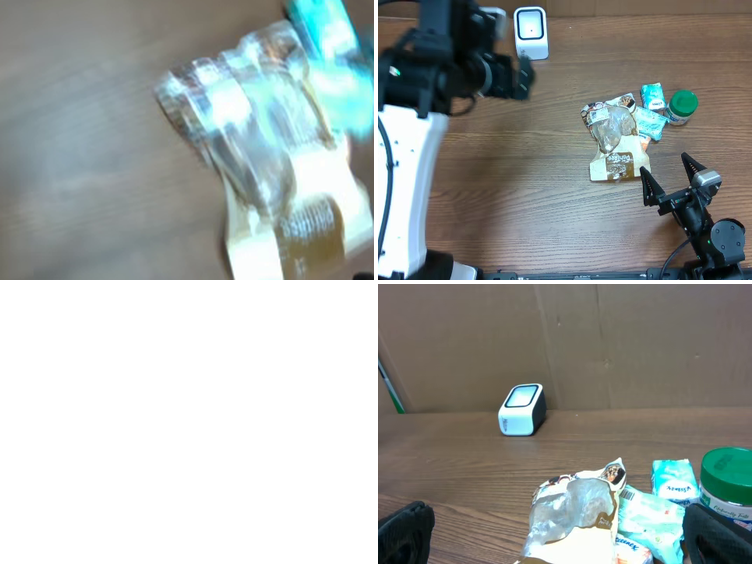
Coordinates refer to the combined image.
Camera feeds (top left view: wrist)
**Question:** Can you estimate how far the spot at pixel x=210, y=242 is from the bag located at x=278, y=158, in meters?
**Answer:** Best guess: 0.104 m.

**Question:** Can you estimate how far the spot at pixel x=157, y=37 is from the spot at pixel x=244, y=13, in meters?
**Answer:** Best guess: 0.105 m.

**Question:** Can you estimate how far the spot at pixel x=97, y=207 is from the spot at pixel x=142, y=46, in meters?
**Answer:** Best guess: 0.167 m.

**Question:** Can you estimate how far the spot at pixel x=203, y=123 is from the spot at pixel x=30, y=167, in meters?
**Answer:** Best guess: 0.168 m.

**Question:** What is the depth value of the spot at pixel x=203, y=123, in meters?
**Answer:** I'd say 0.440 m.

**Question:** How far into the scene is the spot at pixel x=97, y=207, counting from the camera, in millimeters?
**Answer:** The camera is 422 mm from the spot at pixel x=97, y=207.

